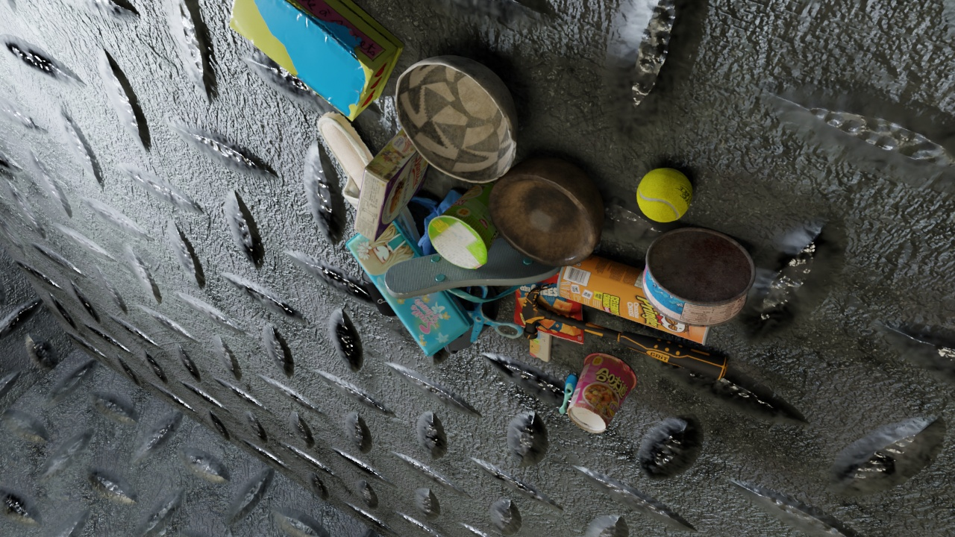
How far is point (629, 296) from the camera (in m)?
0.932
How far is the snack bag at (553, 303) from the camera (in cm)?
111.5
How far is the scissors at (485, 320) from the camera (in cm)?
111.5
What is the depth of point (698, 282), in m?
0.830
